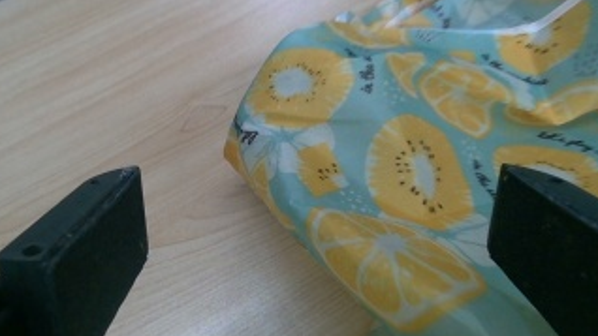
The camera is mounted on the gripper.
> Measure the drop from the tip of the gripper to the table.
0.105 meters
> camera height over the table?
0.207 meters
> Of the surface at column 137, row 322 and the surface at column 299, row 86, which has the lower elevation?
The surface at column 137, row 322
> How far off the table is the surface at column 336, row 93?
0.068 meters
